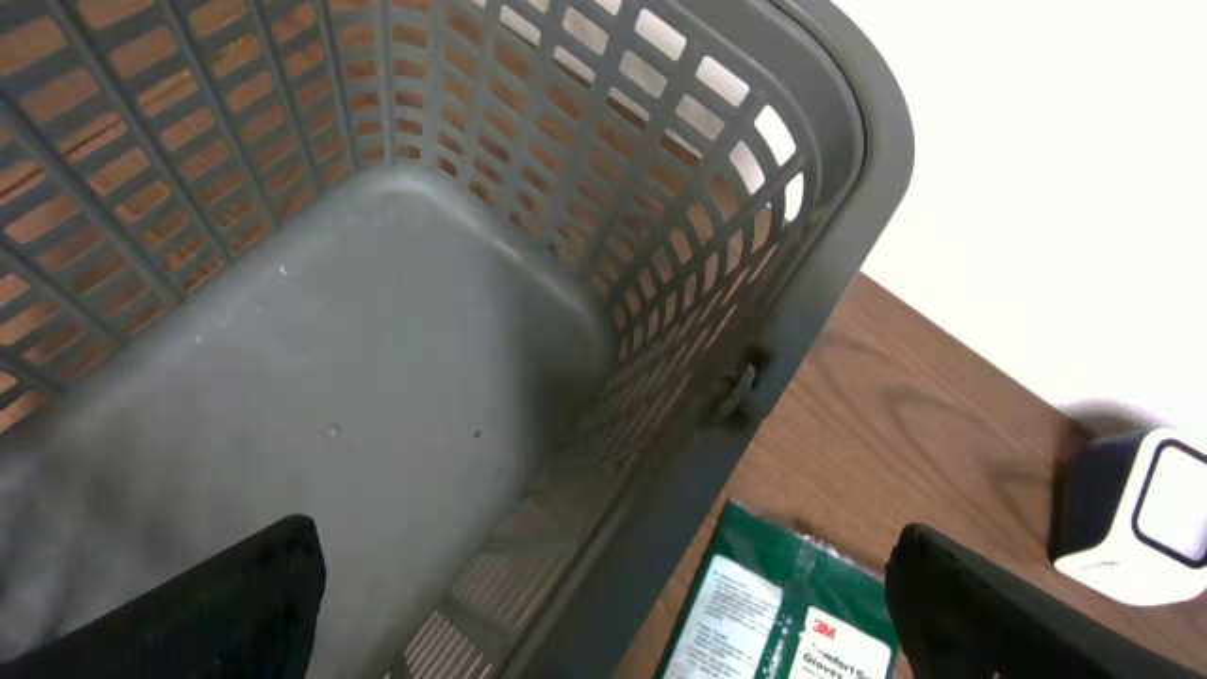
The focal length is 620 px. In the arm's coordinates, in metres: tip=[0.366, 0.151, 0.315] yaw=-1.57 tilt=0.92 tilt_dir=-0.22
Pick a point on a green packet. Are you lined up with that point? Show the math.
Green packet: at (774, 604)
Where the gripper would land if lowered vertically: (462, 600)
Gap right in the picture ≈ 0.202 m
Gap up in the picture ≈ 0.001 m
Picture right, in the arm's axes = (cos(yaw), sin(yaw)) = (cos(-1.57), sin(-1.57)) = (0.001, -1.000)
Picture up, in the arm's axes = (-sin(yaw), cos(yaw)) = (1.000, 0.001)
Move = gap right × picture right + gap up × picture up = 0.202 × (0.001, -1.000) + 0.001 × (1.000, 0.001) = (0.001, -0.202) m
New position = tip + move = (0.366, 0.151) + (0.001, -0.202) = (0.367, -0.051) m
Length of the move = √(0.001² + (-0.202)²) = 0.202 m
Lined up (within 0.02 m)? 0.202 ≥ 0.02, so no
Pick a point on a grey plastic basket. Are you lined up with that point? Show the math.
Grey plastic basket: at (378, 378)
Where the gripper would land if lowered vertically: (462, 600)
Gap right in the picture ≈ -0.067 m
Gap up in the picture ≈ 0.132 m
Picture right, in the arm's axes = (cos(yaw), sin(yaw)) = (cos(-1.57), sin(-1.57)) = (0.001, -1.000)
Picture up, in the arm's axes = (-sin(yaw), cos(yaw)) = (1.000, 0.001)
Move = gap right × picture right + gap up × picture up = -0.067 × (0.001, -1.000) + 0.132 × (1.000, 0.001) = (0.132, 0.067) m
New position = tip + move = (0.366, 0.151) + (0.132, 0.067) = (0.498, 0.218) m
Length of the move = √(0.132² + 0.067²) = 0.148 m
Lined up (within 0.02 m)? 0.148 ≥ 0.02, so no
